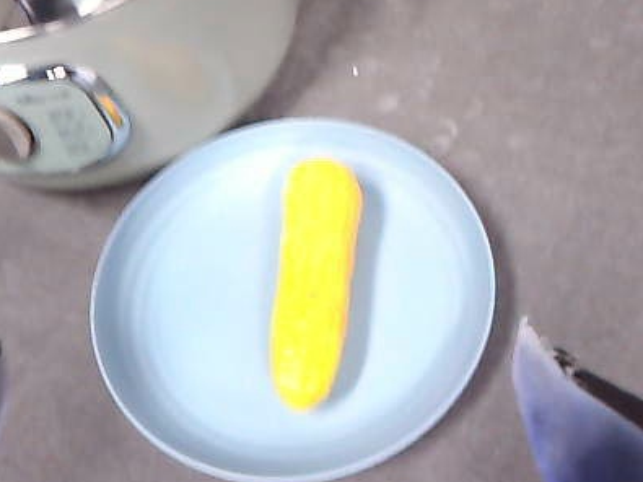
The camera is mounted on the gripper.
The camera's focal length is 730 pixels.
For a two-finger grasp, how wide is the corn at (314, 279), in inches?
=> 1.4 in
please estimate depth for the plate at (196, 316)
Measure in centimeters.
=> 38.0 cm
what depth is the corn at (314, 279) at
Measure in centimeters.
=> 34.7 cm
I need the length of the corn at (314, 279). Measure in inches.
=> 5.1 in
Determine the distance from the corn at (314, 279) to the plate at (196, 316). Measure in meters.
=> 0.072 m
